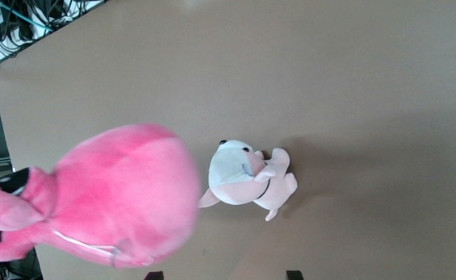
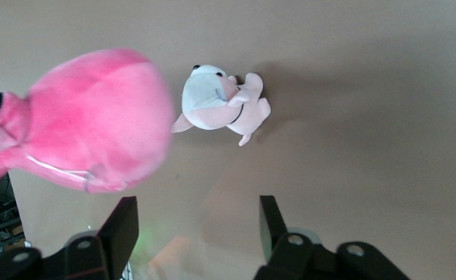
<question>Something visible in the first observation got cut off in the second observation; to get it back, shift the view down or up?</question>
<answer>up</answer>
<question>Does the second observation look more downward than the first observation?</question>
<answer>yes</answer>
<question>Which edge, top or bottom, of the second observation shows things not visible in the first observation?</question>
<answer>bottom</answer>
